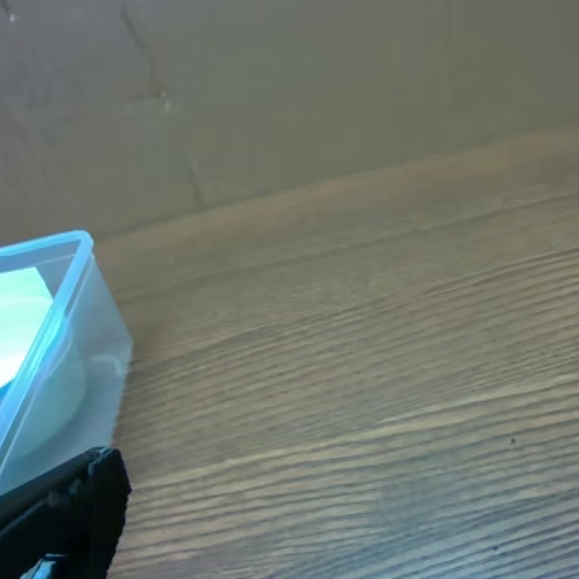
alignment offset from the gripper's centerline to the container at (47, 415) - Left: 16.8 centimeters, then down: 10.2 centimeters.
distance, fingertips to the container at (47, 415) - 24.4 centimeters.
